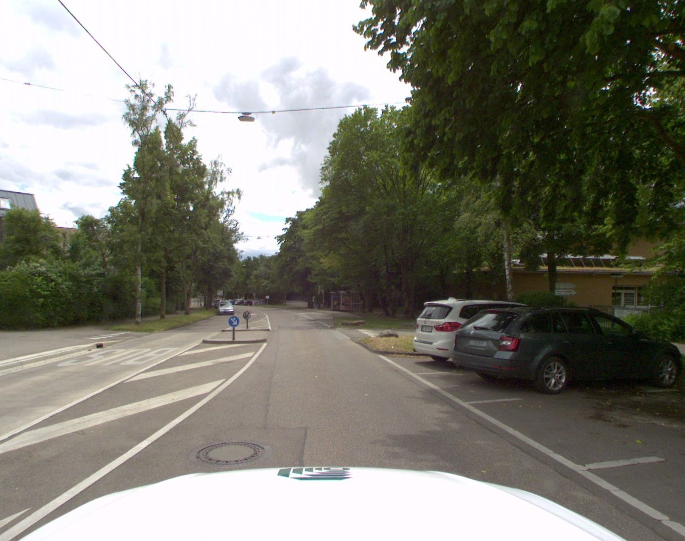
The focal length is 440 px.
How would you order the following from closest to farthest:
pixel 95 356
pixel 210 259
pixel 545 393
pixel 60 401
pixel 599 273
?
1. pixel 60 401
2. pixel 545 393
3. pixel 95 356
4. pixel 599 273
5. pixel 210 259

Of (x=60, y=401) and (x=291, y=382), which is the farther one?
(x=291, y=382)

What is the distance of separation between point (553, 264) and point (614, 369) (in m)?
22.6

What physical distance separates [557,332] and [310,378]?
4.50 meters

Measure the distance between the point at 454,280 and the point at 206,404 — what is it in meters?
33.6

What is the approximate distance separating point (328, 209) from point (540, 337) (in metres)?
24.4

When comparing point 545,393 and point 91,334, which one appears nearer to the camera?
point 545,393

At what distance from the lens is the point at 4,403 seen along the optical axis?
627 cm

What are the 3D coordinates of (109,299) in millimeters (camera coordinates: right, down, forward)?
(-15020, 1818, 27161)

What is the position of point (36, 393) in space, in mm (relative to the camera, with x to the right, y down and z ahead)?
(-5246, 2061, 7035)

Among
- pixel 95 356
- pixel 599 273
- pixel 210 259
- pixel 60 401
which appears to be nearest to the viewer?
pixel 60 401

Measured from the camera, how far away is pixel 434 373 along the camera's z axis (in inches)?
368

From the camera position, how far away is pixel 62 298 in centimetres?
2009

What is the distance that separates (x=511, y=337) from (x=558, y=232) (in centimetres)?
2042

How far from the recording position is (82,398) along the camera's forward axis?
6587 mm

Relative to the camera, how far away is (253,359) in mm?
11233

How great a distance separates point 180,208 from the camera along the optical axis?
28230 millimetres

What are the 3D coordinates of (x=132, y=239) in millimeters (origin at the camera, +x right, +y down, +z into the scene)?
(-10660, -1557, 21684)

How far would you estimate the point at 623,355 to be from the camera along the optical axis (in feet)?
26.8

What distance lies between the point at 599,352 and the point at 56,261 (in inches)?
931

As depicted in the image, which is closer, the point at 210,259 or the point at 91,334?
the point at 91,334

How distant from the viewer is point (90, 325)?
76.9 feet

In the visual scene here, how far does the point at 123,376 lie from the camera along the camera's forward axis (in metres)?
8.63
